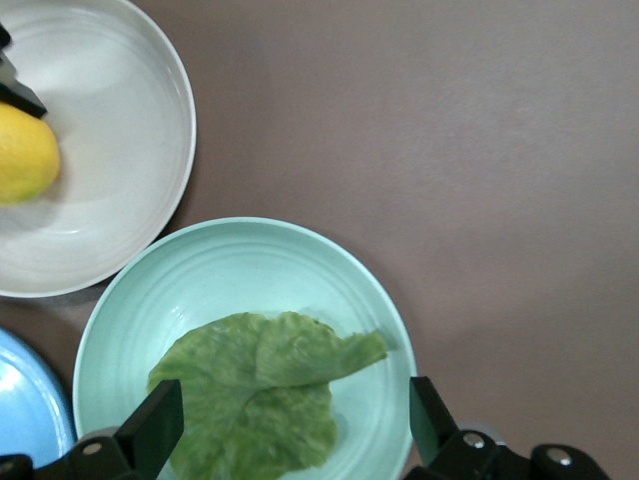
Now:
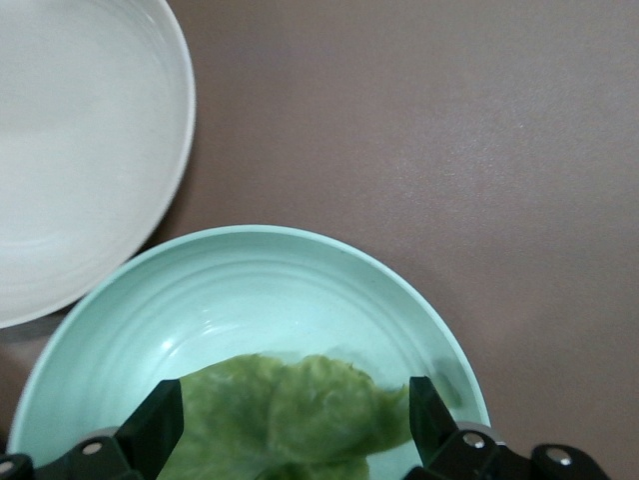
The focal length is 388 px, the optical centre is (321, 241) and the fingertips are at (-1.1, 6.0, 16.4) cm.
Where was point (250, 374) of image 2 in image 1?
[242, 327]
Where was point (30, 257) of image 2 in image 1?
[74, 242]
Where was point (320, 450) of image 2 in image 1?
[293, 378]
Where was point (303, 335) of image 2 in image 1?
[281, 298]
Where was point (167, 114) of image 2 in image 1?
[175, 130]
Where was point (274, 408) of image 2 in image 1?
[259, 350]
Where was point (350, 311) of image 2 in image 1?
[317, 280]
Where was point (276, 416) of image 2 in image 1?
[261, 356]
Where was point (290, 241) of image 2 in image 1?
[271, 229]
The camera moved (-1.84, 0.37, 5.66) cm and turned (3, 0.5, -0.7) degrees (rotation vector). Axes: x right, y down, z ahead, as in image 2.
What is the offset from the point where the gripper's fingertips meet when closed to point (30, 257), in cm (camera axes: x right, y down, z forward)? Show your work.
Match in image 1: (74, 242)
Lens distortion: small
With the camera's turn undone = (74, 242) rotated by (-3, -0.5, 0.7) degrees = (69, 259)
Disparity in x = 69 - 30 = 39 px
Pixels from centre = 69 - 321 = -252 px
Depth = (focal length * move right - pixels from centre * move ahead) / disparity = (388 * (-1.84) - (-252) * 5.66) / 39 = (-713.92 - (-1426.32)) / 39 = 712.4 / 39 = 18.3 cm
Right of the camera: about -13.9 cm
Down from the camera: about 0.8 cm
From the fingertips = (right, down, depth) - fingertips = (-13.9, 0.8, 18.3) - (-1.1, 6.0, 16.4) = (-12.8, -5.2, 1.9) cm
Between the fingers? no
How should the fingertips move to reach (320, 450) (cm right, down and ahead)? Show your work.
Match in image 1: (293, 378)
Lens distortion: small
With the camera's turn undone = (293, 378) rotated by (-3, -0.5, 0.7) degrees = (287, 401)
Disparity in y = 401 - 450 = -49 px
Pixels from centre = 401 - 241 = 160 px
Depth = (focal length * move down - pixels from centre * move ahead) / disparity = (388 * 0.37 - 160 * 5.66) / (-49) = (143.56 - 905.6) / (-49) = -762.04 / (-49) = 15.6 cm
Right of the camera = (x - centre x) * depth / focal length = (320 - 321) * 15.6 / 388 = 0.0 cm
Down from the camera = (y - centre y) * depth / focal length = (450 - 241) * 15.6 / 388 = 8.4 cm
From the fingertips = (right, down, depth) - fingertips = (0.0, 8.4, 15.6) - (-1.1, 6.0, 16.4) = (1.1, 2.4, -0.8) cm
Between the fingers? no
